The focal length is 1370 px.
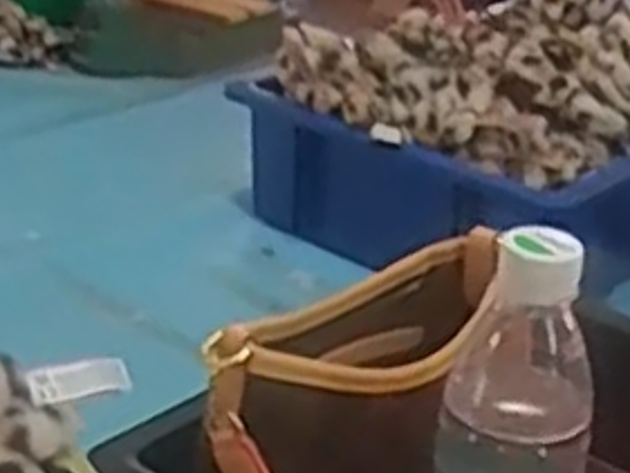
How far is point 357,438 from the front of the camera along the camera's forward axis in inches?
23.72

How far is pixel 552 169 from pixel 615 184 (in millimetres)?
84

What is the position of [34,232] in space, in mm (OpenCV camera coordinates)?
(-204, -3, 1018)

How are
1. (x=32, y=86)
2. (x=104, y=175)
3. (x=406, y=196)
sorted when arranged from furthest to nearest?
(x=32, y=86) > (x=104, y=175) > (x=406, y=196)

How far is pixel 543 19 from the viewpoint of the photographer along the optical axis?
47.14 inches

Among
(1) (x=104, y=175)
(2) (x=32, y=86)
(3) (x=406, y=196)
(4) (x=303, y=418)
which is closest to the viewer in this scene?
(4) (x=303, y=418)

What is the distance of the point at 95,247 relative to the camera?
1009 mm

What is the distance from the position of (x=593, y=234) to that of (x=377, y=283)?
0.331 m

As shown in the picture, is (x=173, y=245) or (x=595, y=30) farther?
(x=595, y=30)

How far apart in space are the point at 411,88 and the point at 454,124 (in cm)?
5.1

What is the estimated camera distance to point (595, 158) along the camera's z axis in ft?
3.469

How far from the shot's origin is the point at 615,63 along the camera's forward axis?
3.549 feet

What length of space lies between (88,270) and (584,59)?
424mm

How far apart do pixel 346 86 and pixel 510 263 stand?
0.522 meters

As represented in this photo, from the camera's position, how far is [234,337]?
0.578 m

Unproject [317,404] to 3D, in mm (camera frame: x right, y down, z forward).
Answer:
(1, 73, 594)

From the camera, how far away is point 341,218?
40.74 inches

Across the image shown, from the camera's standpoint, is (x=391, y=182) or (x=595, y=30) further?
(x=595, y=30)

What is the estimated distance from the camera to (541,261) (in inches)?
20.48

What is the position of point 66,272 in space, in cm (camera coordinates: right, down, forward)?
(-17.7, 2.6, 99.0)

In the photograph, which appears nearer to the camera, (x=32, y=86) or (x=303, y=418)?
(x=303, y=418)

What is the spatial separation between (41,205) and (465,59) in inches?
13.68

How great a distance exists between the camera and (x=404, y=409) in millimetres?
611
